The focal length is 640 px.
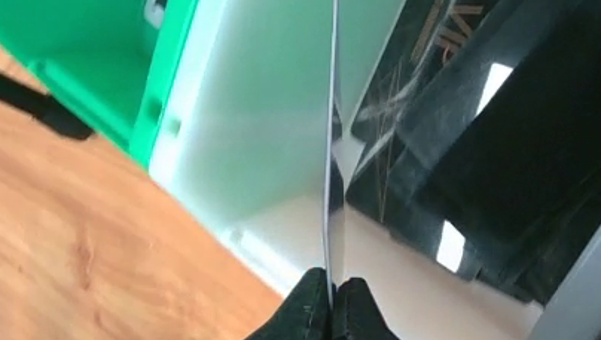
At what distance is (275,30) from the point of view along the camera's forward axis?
17.4 cm

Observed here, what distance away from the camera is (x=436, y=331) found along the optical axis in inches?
7.41

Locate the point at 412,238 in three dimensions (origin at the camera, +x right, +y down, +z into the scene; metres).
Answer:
(0.038, 0.023, 0.211)

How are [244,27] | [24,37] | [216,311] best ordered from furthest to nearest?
[216,311] → [24,37] → [244,27]

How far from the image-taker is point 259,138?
0.197 m

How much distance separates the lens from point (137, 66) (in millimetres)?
283

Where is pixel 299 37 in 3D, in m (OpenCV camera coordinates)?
(0.000, -0.037, 0.183)

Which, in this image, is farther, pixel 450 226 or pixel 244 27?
pixel 450 226

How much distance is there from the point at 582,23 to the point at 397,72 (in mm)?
59

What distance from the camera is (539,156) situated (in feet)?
0.595

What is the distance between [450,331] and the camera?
189mm

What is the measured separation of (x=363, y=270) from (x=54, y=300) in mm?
241

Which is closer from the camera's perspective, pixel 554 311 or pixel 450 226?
pixel 554 311

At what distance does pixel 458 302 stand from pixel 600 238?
0.094 m

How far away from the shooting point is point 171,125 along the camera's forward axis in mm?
177

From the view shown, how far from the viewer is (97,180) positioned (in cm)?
33.7

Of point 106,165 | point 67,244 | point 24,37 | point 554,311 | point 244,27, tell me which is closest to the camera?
point 554,311

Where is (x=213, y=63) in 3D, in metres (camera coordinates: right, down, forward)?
(-0.021, -0.027, 0.166)

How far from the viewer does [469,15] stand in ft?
0.625

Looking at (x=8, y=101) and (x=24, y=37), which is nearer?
(x=24, y=37)

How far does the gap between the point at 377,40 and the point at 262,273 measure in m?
0.085

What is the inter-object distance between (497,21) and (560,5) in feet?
0.060

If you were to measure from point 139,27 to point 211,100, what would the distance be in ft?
0.443
